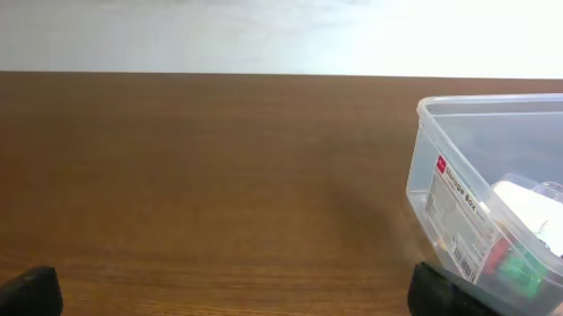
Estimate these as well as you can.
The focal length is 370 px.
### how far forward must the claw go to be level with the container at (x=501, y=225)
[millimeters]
Roughly 110 mm

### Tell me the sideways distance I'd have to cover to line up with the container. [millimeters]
160 mm to the right

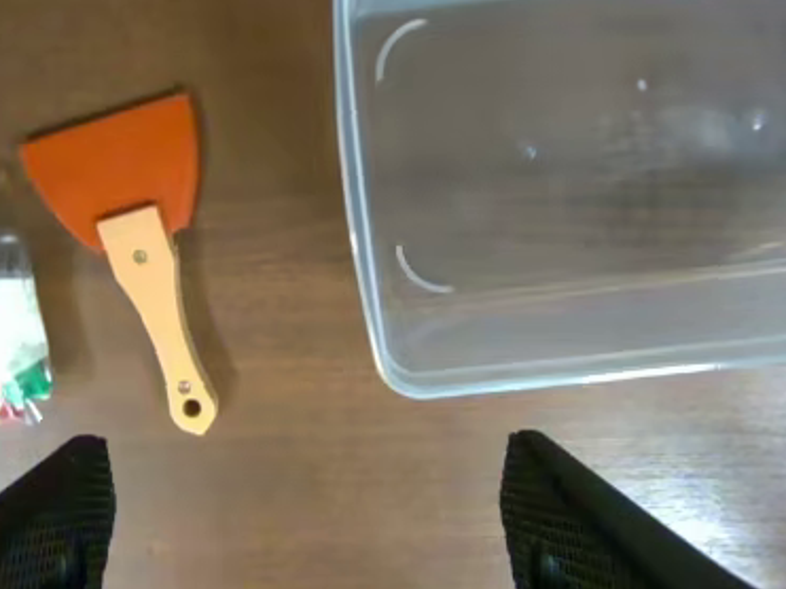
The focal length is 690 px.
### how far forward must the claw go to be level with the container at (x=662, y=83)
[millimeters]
Roughly 288 mm

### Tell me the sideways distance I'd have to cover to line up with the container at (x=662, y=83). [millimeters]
184 mm to the right

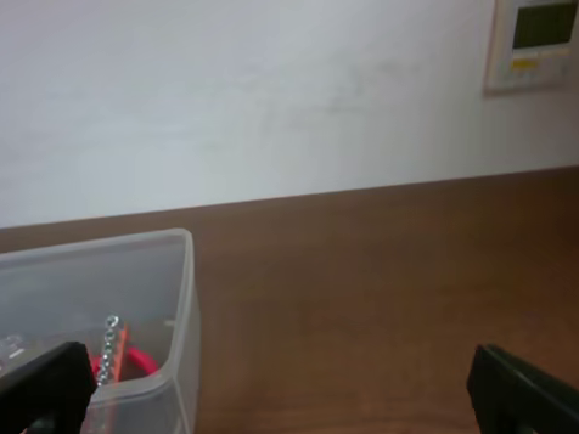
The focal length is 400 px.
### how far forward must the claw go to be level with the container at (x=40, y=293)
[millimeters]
Roughly 252 mm

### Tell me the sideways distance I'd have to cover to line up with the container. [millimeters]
238 mm to the left

